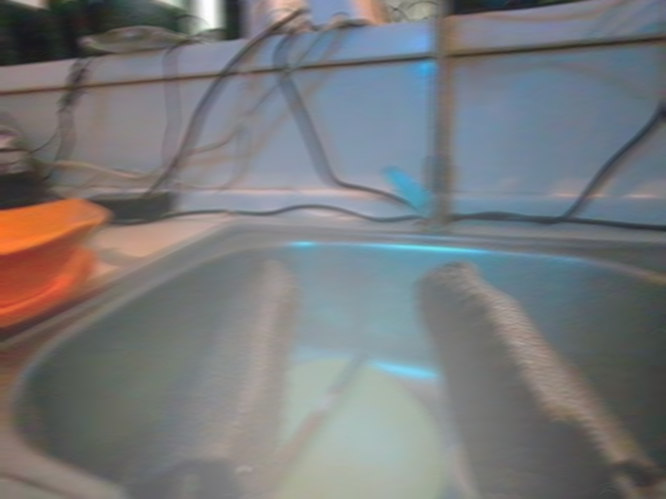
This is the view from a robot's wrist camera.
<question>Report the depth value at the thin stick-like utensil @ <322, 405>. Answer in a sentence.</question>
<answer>From the viewpoint of this photo, the thin stick-like utensil @ <322, 405> is 43.7 centimeters away.</answer>
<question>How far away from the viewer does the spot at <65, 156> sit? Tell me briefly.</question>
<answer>The depth of the spot at <65, 156> is 69.9 centimeters.</answer>
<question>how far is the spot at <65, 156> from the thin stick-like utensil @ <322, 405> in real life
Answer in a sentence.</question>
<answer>In the real scene, the thin stick-like utensil @ <322, 405> and the spot at <65, 156> are separated by 60.2 centimeters, point to point.</answer>
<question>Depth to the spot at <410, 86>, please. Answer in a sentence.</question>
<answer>The range from the camera to the spot at <410, 86> is 47.2 centimeters.</answer>
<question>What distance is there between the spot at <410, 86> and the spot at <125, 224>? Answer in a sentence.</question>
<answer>The estimated distance from the spot at <125, 224> to the spot at <410, 86> is 42.6 centimeters.</answer>
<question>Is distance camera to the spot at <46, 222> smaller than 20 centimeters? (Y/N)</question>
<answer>N</answer>
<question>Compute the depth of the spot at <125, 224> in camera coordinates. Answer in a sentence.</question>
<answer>In this image, the depth of the spot at <125, 224> is roughly 59.0 centimeters.</answer>
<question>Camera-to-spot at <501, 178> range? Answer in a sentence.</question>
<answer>The spot at <501, 178> appears at a camera distance of 49.2 centimeters.</answer>
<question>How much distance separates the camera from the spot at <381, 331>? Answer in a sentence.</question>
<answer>The photo places the spot at <381, 331> at a depth of 48.2 centimeters.</answer>
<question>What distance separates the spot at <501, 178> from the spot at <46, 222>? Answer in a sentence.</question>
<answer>The straight-line distance between the spot at <501, 178> and the spot at <46, 222> is 50.3 centimeters.</answer>
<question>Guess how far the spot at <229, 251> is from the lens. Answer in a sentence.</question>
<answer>In camera coordinates, the spot at <229, 251> has a depth of 46.8 centimeters.</answer>
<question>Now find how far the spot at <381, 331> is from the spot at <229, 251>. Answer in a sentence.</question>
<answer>The 3D distance between the spot at <229, 251> and the spot at <381, 331> comes to 19.5 centimeters.</answer>
